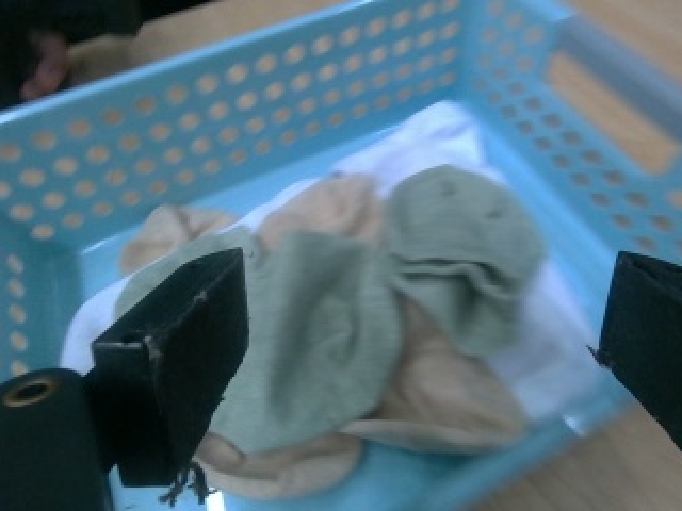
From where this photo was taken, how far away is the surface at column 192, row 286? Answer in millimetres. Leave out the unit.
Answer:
80
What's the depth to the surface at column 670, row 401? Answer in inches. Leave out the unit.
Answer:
2.9
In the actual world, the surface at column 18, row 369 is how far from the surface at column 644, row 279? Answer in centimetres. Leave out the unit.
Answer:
23.1
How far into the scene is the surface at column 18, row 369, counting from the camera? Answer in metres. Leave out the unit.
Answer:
0.204
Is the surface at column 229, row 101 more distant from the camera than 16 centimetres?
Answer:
yes
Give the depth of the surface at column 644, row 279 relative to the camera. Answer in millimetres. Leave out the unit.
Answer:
78
